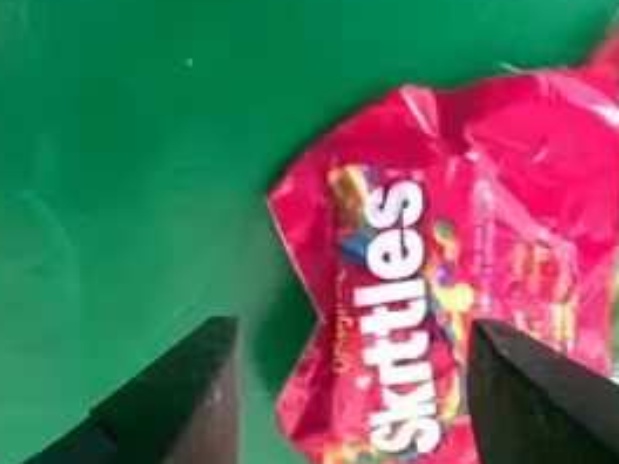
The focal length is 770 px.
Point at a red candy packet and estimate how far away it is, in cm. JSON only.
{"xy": [449, 205], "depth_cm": 14.0}
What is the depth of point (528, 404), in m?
0.084
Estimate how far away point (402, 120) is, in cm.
14.3
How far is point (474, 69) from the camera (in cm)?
15.4
